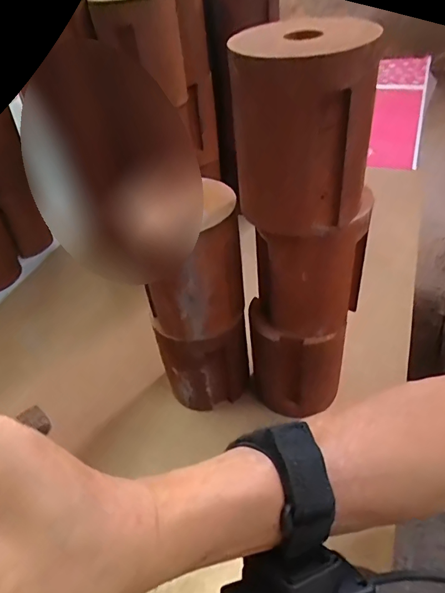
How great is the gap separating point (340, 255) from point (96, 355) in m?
0.303

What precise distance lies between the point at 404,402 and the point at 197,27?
0.428 meters

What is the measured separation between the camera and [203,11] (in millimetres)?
469

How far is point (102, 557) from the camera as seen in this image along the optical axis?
0.142 meters

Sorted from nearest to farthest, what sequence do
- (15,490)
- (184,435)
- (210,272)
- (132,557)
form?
(15,490)
(132,557)
(210,272)
(184,435)

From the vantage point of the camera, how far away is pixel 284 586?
192 millimetres

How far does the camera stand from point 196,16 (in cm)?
45.9

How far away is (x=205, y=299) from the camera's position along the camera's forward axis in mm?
316

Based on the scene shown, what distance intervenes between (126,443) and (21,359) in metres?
0.168

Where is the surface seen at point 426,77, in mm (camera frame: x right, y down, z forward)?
(383, -410, 820)

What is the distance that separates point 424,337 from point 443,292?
161 millimetres

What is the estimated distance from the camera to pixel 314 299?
1.024 feet

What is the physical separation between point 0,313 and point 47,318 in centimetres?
6.8

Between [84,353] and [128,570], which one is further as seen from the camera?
[84,353]

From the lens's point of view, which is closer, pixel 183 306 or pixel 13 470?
pixel 13 470

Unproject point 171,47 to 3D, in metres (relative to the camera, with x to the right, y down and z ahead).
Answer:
(-0.048, -0.236, 0.415)

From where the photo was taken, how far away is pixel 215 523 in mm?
177

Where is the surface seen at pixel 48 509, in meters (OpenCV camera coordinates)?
(-0.053, 0.065, 0.134)

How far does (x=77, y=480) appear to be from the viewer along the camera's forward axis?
148 mm

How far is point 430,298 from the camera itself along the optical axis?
4.960 ft

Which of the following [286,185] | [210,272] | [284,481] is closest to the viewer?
[284,481]

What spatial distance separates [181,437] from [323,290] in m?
0.198

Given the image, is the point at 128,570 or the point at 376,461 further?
the point at 376,461
